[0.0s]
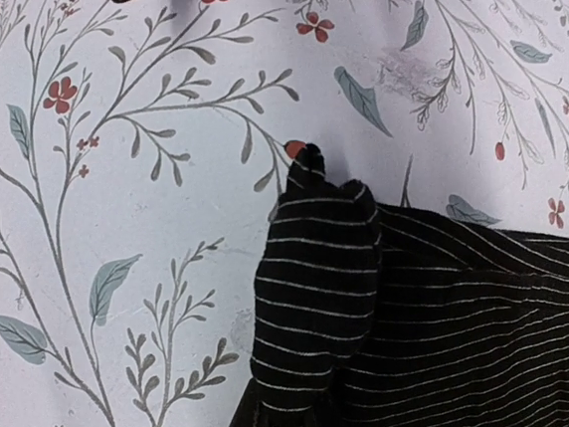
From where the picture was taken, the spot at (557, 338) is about 11 cm away.
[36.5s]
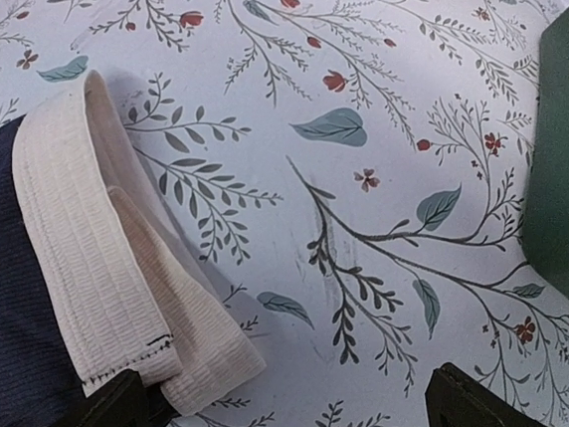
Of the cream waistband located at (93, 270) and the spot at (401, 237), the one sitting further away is the spot at (401, 237).
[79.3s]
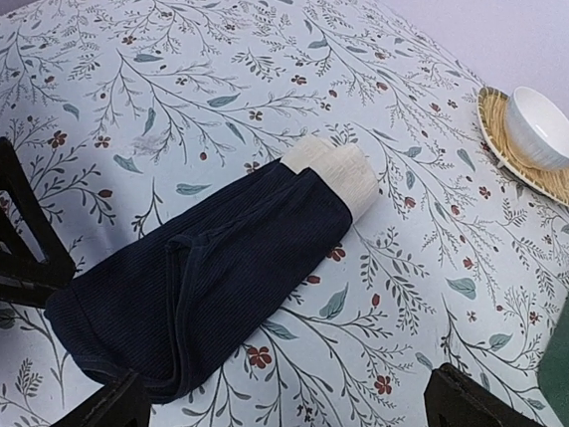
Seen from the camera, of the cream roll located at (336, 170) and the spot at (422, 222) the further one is the spot at (422, 222).
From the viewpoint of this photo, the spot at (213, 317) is 20 cm away.
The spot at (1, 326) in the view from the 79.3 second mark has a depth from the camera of 17 cm.
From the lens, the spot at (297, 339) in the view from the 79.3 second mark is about 21 cm away.
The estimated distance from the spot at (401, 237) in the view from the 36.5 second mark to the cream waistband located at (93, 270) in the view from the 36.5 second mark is 12 cm.
